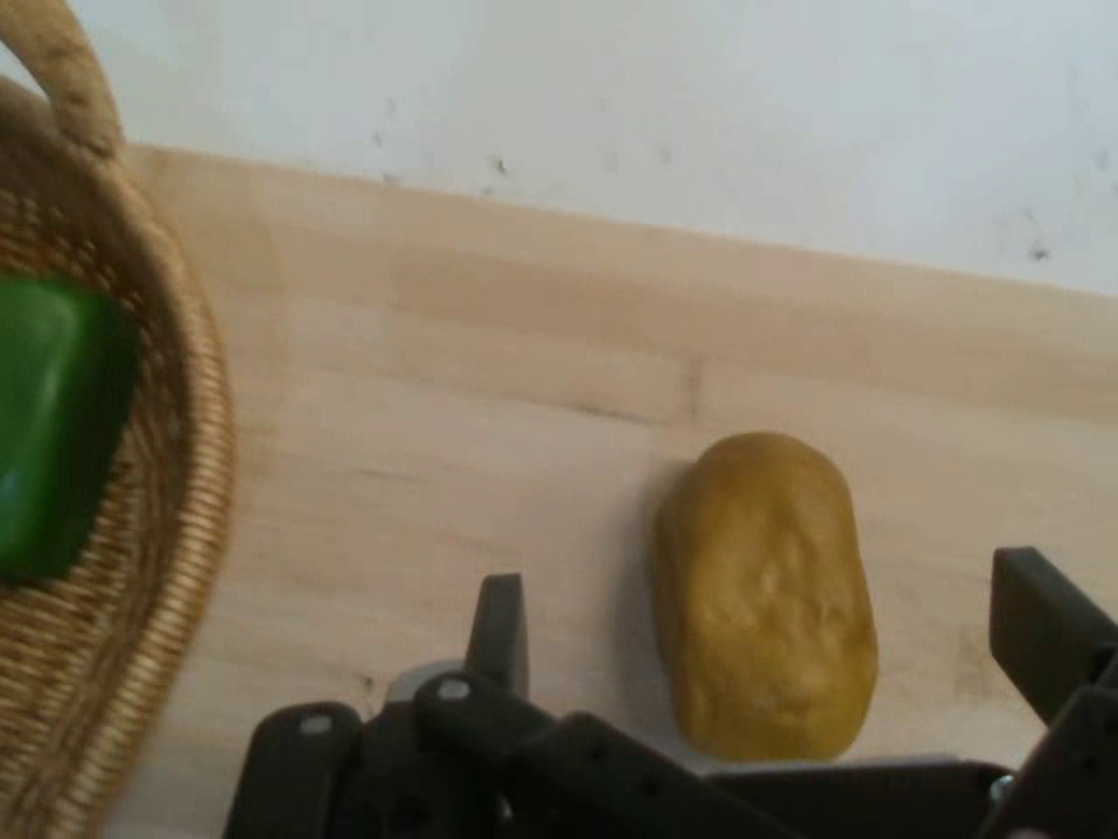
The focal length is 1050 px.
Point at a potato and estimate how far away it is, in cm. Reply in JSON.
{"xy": [766, 593], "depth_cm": 27.5}
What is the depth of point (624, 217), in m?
0.38
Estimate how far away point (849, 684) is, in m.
0.27
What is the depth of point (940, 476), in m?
0.34
